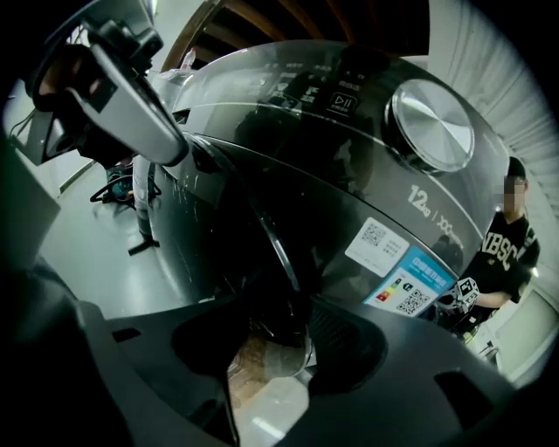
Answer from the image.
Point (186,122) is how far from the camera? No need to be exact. 13 cm
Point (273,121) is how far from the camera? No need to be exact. 9 cm
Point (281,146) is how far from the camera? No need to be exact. 9 cm
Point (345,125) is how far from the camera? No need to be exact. 7 cm
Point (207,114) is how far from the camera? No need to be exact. 11 cm
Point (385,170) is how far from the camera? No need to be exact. 6 cm
